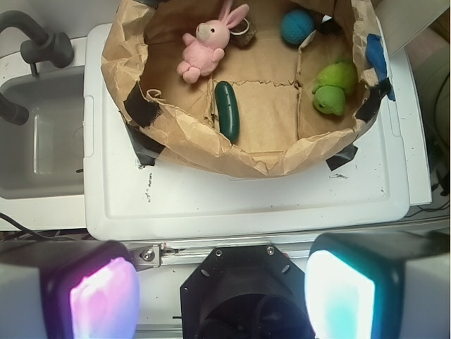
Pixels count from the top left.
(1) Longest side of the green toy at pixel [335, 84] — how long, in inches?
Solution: 2.6
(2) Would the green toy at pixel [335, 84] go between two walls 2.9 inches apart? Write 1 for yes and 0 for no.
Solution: 1
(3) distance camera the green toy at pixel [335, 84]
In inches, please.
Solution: 10.3
